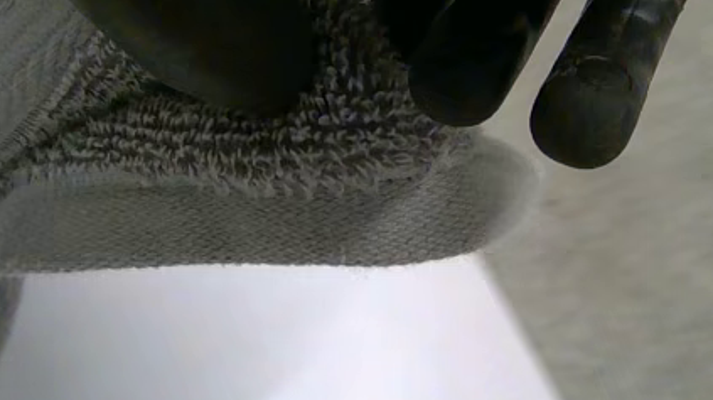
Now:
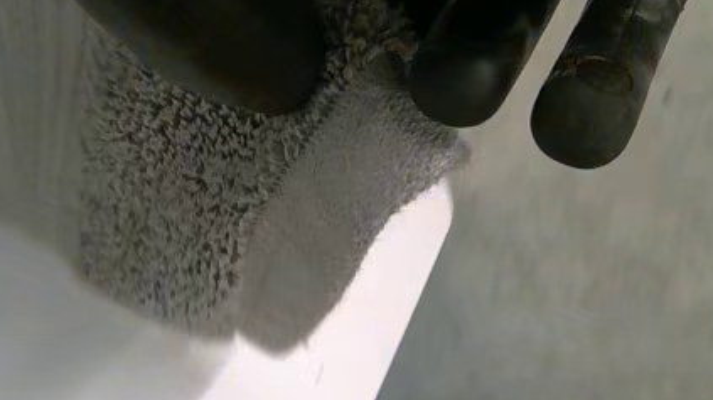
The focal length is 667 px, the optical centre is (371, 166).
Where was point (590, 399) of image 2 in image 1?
out of view
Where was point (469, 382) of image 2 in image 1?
out of view
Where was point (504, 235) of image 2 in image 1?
out of view
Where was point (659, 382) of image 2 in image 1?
out of view
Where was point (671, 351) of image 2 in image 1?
out of view
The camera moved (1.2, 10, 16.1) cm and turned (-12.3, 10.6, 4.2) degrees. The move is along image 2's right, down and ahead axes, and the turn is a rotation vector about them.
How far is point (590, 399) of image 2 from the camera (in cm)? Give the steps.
Match in image 1: out of view, so can't triangulate
Depth by eye ≈ 71.6 cm
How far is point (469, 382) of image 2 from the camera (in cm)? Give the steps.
Match in image 1: out of view, so can't triangulate
Depth by eye ≈ 75.3 cm
